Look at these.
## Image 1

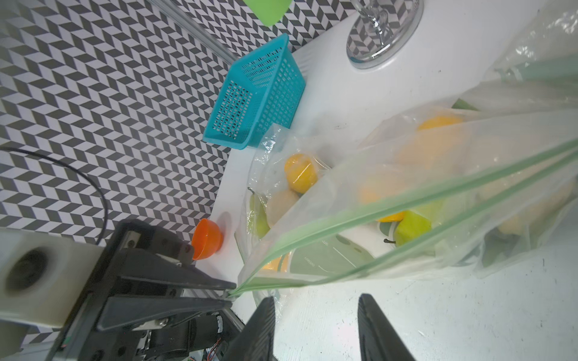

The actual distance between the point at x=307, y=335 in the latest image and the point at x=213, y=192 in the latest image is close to 56.8 cm.
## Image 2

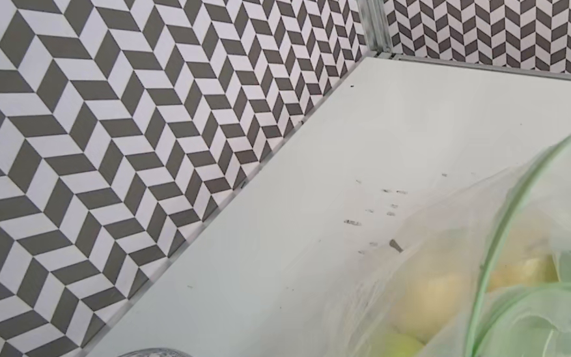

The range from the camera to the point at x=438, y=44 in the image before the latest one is 30.6 cm.
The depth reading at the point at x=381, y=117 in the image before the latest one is 33.4 cm.
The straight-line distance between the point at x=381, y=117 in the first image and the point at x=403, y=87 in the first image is 5.3 cm.
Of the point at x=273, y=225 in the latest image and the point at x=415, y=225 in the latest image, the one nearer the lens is the point at x=415, y=225 in the latest image.
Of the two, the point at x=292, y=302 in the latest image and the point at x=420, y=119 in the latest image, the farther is the point at x=420, y=119 in the latest image.
